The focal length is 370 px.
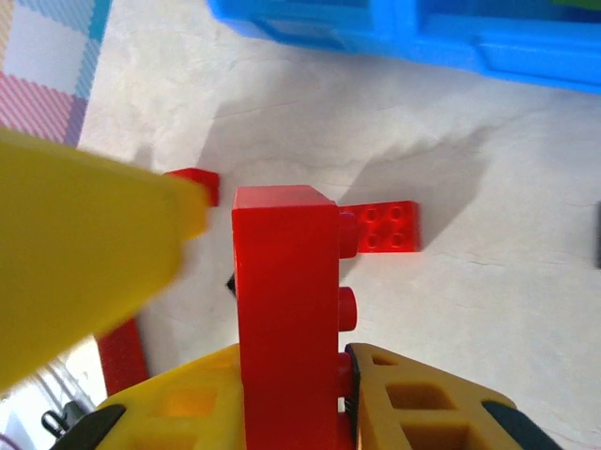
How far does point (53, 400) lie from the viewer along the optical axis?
1.646 ft

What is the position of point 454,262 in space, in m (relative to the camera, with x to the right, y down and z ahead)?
(0.096, 0.022, 0.223)

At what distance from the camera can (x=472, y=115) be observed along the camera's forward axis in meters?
0.221

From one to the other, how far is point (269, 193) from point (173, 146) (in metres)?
0.333

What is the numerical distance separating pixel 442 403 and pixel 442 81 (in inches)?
8.60

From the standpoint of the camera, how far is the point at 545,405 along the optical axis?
19.4cm

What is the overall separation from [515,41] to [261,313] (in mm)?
172

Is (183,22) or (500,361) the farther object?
(183,22)

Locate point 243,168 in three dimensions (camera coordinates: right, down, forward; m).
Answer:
(-0.046, -0.051, 0.324)

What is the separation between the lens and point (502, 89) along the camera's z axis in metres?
0.213

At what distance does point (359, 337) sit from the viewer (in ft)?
0.838

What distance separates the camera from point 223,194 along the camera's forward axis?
0.336 meters

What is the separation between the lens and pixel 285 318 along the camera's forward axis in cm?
6.8

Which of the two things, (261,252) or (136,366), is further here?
(136,366)

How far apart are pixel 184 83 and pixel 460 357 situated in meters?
0.348

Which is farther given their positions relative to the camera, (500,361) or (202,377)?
(500,361)

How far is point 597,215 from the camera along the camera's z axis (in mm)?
186

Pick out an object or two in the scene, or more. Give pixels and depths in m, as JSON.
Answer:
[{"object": "table", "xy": [498, 282], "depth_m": 0.209}, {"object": "red brick", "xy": [284, 282], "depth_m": 0.067}]
